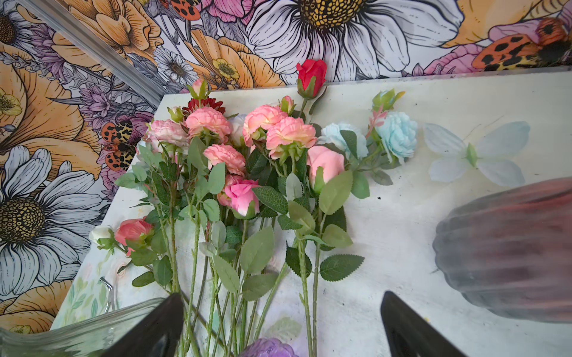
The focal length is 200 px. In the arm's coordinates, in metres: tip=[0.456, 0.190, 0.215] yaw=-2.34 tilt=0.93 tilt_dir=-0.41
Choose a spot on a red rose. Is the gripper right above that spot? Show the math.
Red rose: pixel (311, 75)
Going straight down, the gripper lands at: (346, 283)
Gap right in the image ~ -0.019 m
Gap up in the image ~ 0.314 m
Image right, in the arm's axes = (cos(yaw), sin(yaw)) = (cos(-2.34), sin(-2.34)) = (-0.696, -0.718)
Image up, in the arm's axes = (-sin(yaw), cos(yaw)) = (0.718, -0.696)
Move = gap right * image right + gap up * image up = -0.019 * (-0.696, -0.718) + 0.314 * (0.718, -0.696) = (0.239, -0.205) m
Target = tip + move = (0.456, 0.190) + (0.239, -0.205) = (0.695, -0.015) m
Length of the move = sqrt(0.239**2 + (-0.205)**2) = 0.315 m
Lined up (within 0.02 m)? 0.315 >= 0.02, so no
